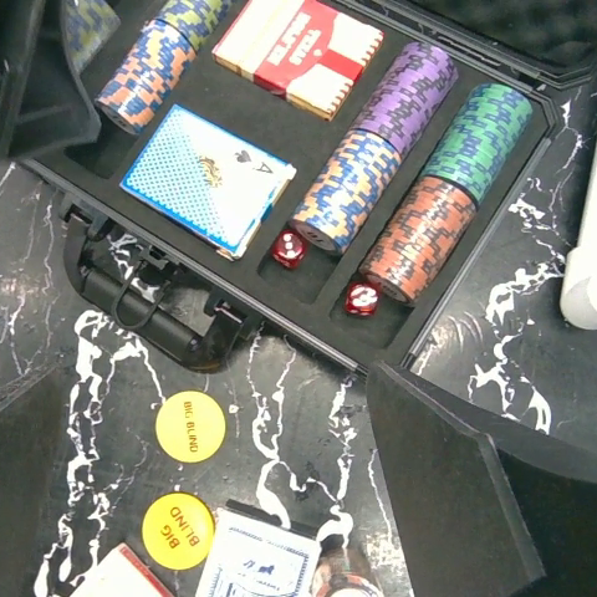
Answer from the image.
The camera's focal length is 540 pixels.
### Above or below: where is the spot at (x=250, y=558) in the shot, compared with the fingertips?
below

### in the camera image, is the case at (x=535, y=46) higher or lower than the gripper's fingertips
higher

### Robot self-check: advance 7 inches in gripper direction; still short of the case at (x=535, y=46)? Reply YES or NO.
YES

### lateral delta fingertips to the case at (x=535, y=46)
right: 20.2 centimeters

